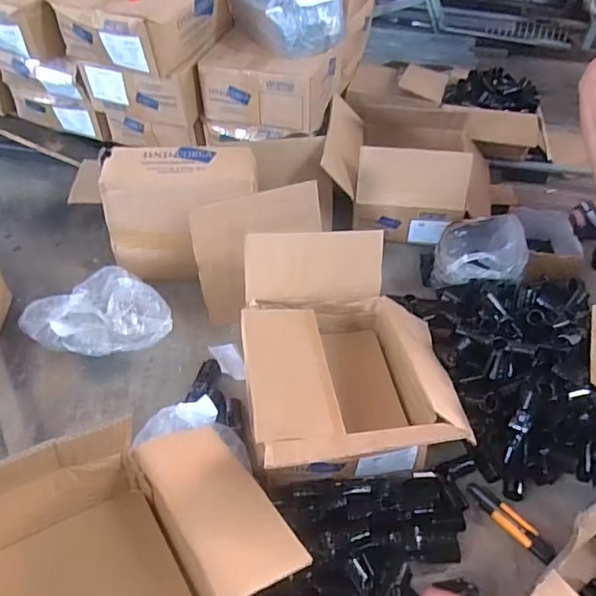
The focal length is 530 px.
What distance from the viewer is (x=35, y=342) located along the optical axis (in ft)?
3.429

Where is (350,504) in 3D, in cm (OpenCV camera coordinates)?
(7.9, 30.7, 79.3)

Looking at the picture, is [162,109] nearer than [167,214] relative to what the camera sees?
No

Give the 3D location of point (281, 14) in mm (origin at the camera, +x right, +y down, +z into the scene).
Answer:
(-38, -666, 1248)

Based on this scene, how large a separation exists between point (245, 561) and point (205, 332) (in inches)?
21.43

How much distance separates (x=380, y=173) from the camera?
1304mm

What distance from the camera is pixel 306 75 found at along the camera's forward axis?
1.233m

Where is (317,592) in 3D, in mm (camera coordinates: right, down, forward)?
(27, 403, 728)

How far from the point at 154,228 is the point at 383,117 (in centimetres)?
74.4

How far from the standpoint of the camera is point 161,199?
1102mm

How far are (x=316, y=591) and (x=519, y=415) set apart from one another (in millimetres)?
431

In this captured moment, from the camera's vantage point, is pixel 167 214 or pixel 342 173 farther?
pixel 342 173

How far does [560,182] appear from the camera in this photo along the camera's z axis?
1769 mm

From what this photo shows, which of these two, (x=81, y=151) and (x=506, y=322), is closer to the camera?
(x=506, y=322)

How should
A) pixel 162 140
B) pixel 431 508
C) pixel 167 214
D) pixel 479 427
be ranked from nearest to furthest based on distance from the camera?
pixel 431 508 → pixel 479 427 → pixel 167 214 → pixel 162 140

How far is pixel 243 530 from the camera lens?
2.219 ft

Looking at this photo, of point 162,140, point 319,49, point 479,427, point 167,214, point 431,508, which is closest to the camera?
point 431,508

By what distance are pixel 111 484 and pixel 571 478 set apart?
72.9 cm

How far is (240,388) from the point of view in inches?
39.59

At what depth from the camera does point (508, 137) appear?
151.1 cm

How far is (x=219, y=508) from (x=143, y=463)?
12.4cm

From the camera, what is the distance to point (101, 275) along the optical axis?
1063 millimetres

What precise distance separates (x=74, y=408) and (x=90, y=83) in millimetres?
851
